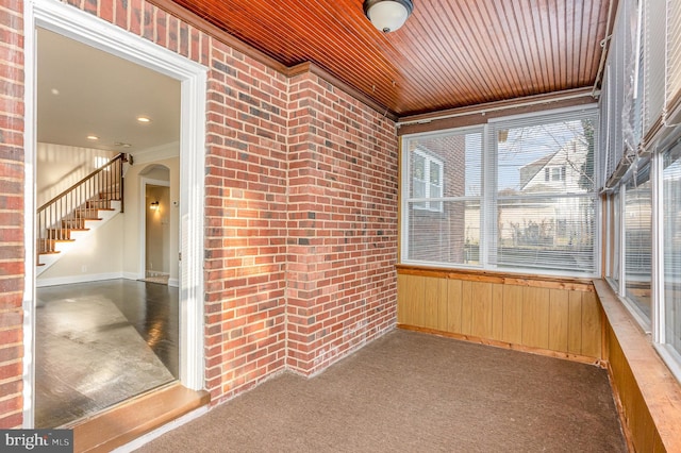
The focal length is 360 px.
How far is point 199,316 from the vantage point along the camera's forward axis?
2.45 meters

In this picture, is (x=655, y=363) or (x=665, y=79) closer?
(x=665, y=79)

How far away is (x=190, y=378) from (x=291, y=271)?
1.08 metres

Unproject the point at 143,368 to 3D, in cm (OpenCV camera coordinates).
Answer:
(-159, 115, 292)

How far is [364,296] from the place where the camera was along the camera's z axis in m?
3.77

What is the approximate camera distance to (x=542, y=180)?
12.0 feet

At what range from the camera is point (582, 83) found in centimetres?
335

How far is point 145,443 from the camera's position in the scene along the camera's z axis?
2.07 metres

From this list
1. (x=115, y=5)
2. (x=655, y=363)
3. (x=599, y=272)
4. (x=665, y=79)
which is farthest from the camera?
(x=599, y=272)

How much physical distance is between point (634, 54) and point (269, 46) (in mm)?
2220

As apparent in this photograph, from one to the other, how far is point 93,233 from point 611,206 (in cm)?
897

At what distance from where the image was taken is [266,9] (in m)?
2.24

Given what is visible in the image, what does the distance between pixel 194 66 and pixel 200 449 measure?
233 centimetres

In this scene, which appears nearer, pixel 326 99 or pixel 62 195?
pixel 326 99

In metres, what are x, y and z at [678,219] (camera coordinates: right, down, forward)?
(1.38, -0.03, 1.47)

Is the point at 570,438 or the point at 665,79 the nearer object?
the point at 665,79

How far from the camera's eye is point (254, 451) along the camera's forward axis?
2021 mm

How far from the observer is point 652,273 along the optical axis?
5.76ft

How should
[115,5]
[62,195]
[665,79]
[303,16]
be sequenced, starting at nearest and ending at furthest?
[665,79]
[115,5]
[303,16]
[62,195]

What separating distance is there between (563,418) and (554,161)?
2364mm

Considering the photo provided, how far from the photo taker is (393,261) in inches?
172

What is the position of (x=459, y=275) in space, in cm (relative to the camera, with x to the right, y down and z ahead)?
(132, 55, 404)

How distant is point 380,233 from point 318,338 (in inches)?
57.9
